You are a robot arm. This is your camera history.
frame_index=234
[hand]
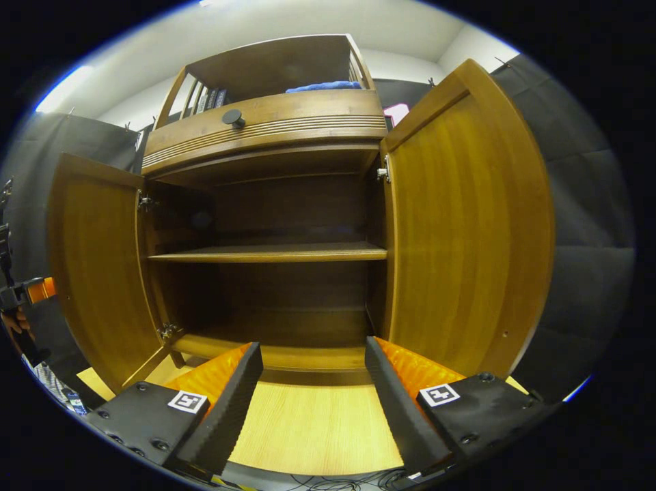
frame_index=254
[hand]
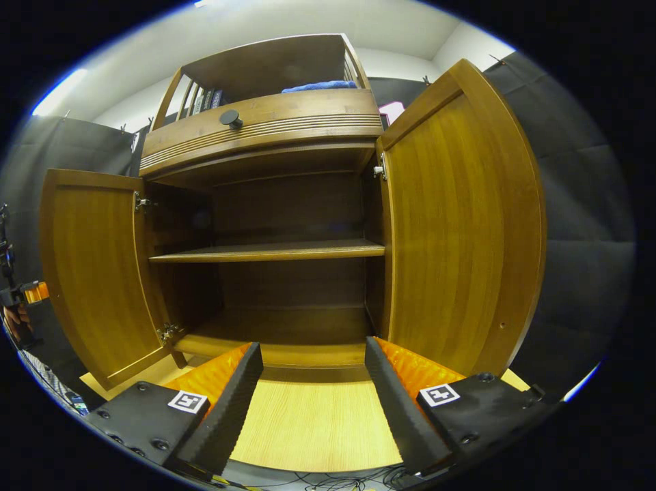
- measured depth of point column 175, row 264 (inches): 20.4
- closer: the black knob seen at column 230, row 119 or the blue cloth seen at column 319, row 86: black knob
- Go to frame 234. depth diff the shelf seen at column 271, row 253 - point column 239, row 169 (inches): -2.9
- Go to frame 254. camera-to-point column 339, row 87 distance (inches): 14.7
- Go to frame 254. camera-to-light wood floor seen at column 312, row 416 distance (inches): 13.1
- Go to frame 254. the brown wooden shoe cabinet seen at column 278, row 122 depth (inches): 14.3
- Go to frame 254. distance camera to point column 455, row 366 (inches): 6.3
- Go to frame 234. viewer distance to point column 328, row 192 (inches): 27.6
